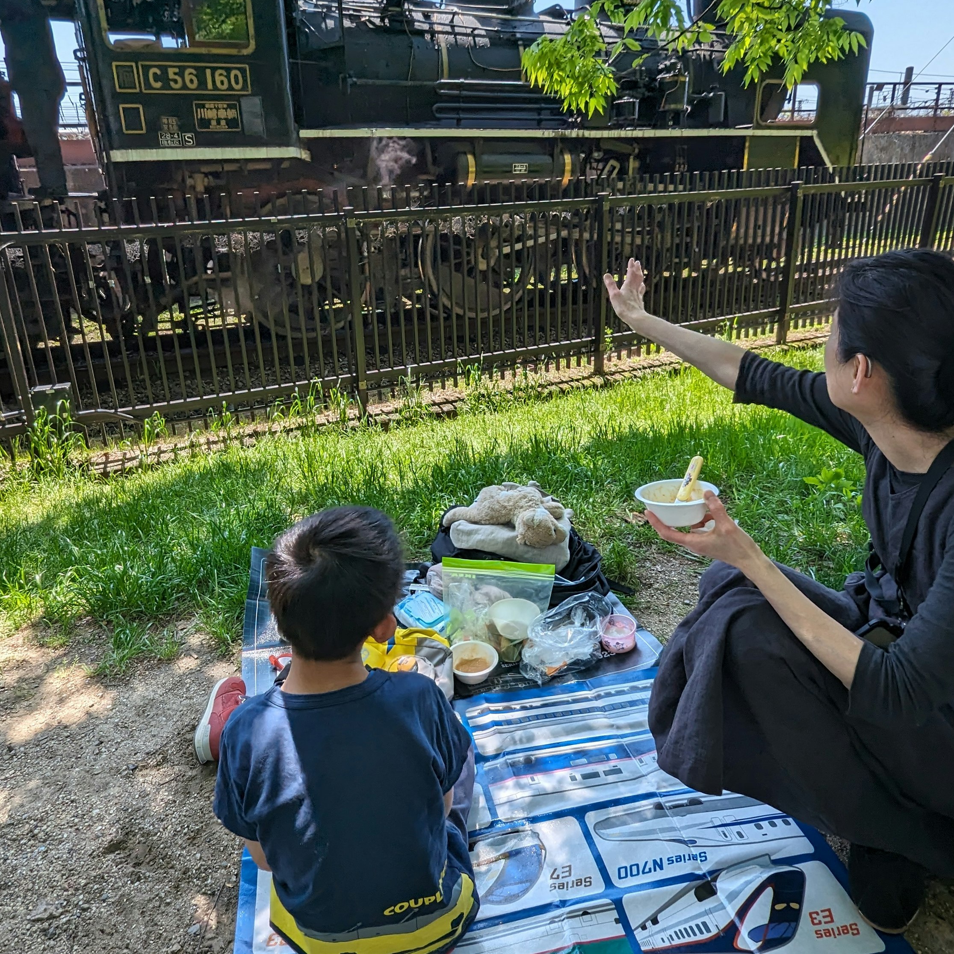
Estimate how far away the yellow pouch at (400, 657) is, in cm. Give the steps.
Opposite edges: (362, 646), (454, 681)
True size parallel to the image plane ≈ 31.1 cm
Size in the image = √((454 − 362)² + (681 − 646)²) = 98 px
Focal length ≈ 710 px
Depth = focal length × true size ÷ size in the image = 710 × 31.1 ÷ 98 = 225.3 cm
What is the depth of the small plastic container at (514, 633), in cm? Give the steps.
Opposite edges: (510, 597), (510, 663)
True size parallel to the image plane ≈ 22.4 cm
Size in the image = 663 − 597 = 66 px
Depth = focal length × true size ÷ size in the image = 710 × 22.4 ÷ 66 = 241.0 cm
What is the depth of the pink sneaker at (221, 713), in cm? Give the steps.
Opposite edges: (239, 675), (200, 763)
True size parallel to the image plane ≈ 28.7 cm
Size in the image = √((239 − 200)² + (763 − 675)²) = 96 px
Depth = focal length × true size ÷ size in the image = 710 × 28.7 ÷ 96 = 212.3 cm
